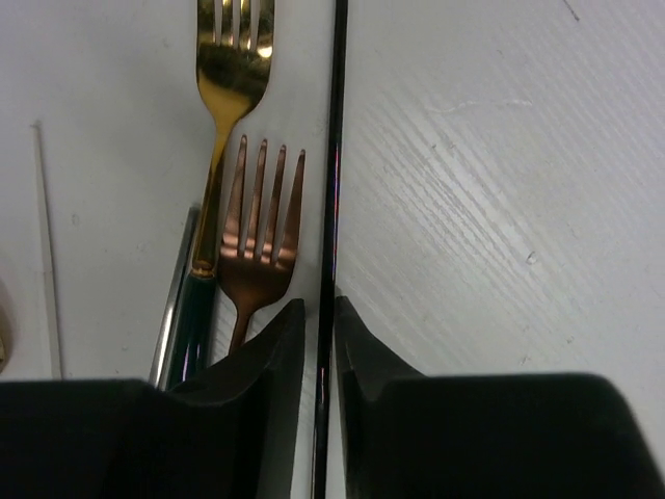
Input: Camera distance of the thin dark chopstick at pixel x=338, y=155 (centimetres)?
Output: 13.9 cm
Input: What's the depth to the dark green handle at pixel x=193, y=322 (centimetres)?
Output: 14.7 cm
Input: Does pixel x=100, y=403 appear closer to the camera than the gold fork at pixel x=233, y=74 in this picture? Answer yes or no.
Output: yes
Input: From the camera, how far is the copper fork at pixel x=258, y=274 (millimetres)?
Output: 145 mm
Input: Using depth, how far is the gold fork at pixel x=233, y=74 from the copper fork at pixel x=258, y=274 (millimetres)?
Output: 66 mm
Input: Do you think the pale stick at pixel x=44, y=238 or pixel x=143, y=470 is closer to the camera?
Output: pixel x=143, y=470
